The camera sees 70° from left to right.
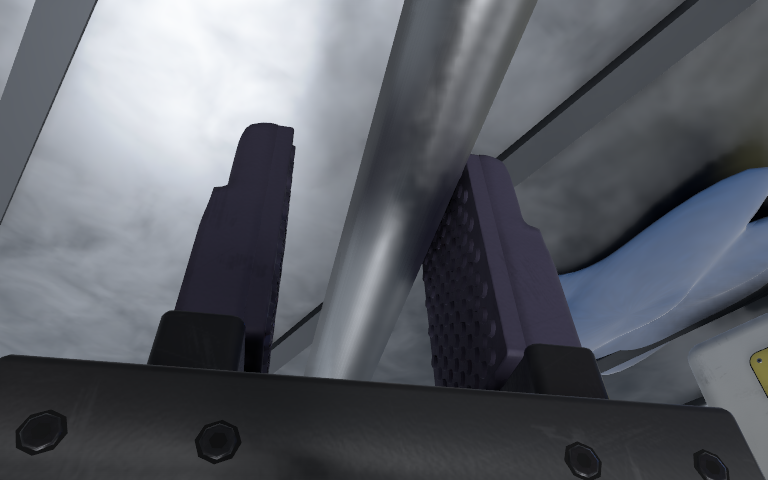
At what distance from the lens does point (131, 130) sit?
352 millimetres

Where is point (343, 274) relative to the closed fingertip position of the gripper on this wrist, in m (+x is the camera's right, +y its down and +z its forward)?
(-0.006, 0.017, 0.004)

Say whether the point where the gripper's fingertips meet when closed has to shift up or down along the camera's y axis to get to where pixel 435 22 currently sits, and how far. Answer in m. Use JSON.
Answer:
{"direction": "up", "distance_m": 0.026}

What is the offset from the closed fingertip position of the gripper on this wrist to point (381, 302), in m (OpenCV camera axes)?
(0.004, 0.025, 0.005)

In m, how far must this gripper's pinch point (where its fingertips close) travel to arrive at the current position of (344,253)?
0.013

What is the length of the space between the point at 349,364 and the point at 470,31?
101 mm

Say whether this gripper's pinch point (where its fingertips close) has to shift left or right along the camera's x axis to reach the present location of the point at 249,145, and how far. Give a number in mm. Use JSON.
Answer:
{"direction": "left", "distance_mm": 22}

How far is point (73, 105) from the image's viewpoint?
33.8cm

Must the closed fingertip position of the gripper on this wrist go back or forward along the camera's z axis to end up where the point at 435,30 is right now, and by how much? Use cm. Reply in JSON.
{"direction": "back", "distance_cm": 4.2}

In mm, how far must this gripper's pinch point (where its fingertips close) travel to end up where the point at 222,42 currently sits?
224

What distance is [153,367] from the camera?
64 mm

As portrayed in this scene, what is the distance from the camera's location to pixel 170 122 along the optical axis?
1.141ft

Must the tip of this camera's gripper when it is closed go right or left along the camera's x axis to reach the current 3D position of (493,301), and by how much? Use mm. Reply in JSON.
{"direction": "right", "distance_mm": 23}

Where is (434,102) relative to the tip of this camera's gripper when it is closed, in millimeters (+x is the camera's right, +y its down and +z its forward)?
(13, -15, -35)

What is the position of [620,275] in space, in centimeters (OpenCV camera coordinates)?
(18.9, 2.8, 43.6)

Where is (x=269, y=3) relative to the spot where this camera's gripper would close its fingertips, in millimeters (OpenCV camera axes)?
(-57, -118, 163)

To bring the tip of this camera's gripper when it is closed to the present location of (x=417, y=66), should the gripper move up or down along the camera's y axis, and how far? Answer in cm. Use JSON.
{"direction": "up", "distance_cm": 2.1}

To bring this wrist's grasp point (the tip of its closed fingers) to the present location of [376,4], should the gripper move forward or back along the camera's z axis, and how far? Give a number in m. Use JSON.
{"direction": "forward", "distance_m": 0.164}

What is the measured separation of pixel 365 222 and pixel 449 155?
0.026 metres
